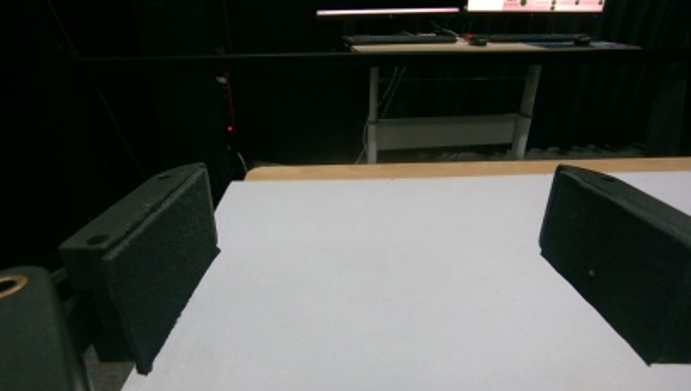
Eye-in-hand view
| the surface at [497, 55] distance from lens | 106 centimeters |
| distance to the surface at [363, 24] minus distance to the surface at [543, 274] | 141 centimeters |
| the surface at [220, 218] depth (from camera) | 40 centimeters |
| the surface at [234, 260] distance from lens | 33 centimeters |
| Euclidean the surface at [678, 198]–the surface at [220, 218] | 53 centimeters |
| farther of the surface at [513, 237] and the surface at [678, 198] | The surface at [678, 198] |
